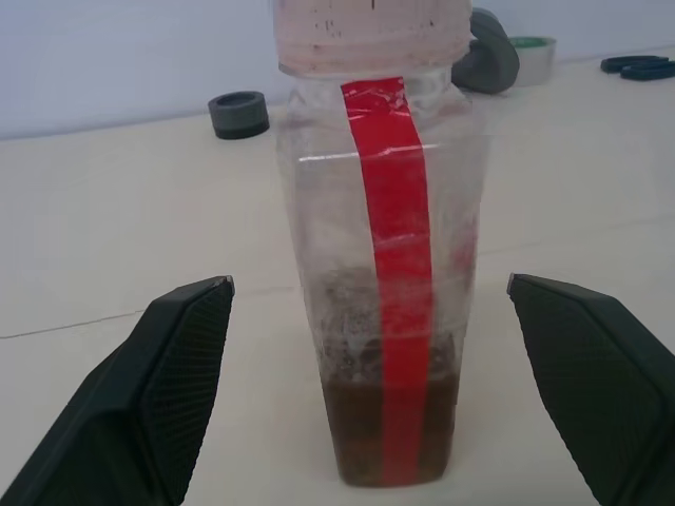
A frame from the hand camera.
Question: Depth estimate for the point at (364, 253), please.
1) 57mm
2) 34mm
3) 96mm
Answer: 3

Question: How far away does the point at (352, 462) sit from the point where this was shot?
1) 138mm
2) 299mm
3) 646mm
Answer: 1

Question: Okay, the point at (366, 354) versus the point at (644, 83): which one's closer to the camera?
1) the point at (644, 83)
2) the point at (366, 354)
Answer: 2

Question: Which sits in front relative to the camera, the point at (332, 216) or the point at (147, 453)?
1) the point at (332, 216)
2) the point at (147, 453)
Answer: 2

